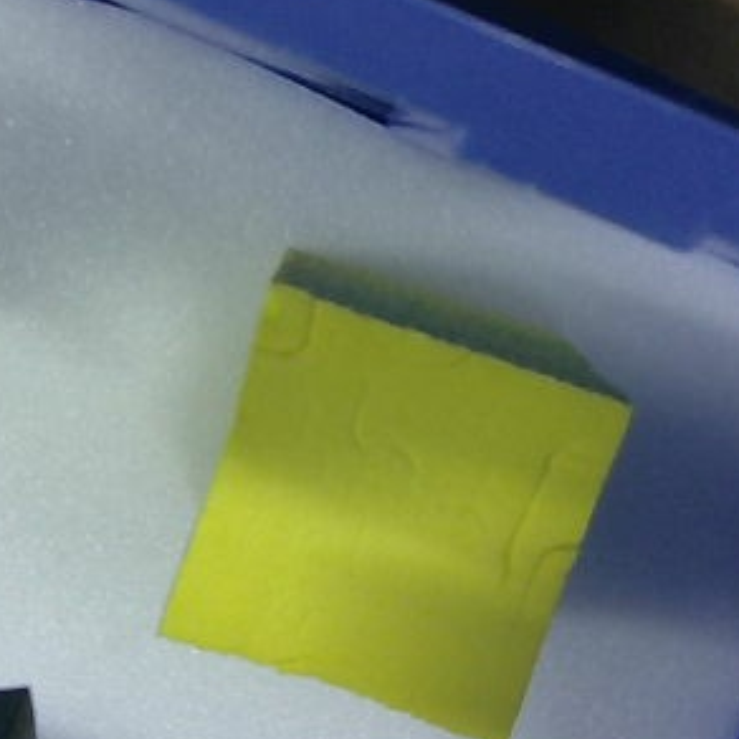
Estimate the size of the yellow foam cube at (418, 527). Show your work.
Physical span ~ 5.9 cm
Endpoints: (224, 456), (564, 581)
Span in pixels = sqrt((564 - 224)**2 + (581 - 456)**2) = 362 px
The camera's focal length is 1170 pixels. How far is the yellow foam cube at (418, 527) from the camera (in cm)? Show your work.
Distance from the camera = focal length * physical span / span in pixels = 1170 * 5.9 / 362 = 19.1 cm
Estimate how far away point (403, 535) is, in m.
0.192
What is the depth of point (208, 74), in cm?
23.7
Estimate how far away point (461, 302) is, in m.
0.242
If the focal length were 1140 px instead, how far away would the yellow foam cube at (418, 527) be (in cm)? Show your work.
Distance from the camera = focal length * physical span / span in pixels = 1140 * 5.9 / 362 = 18.6 cm
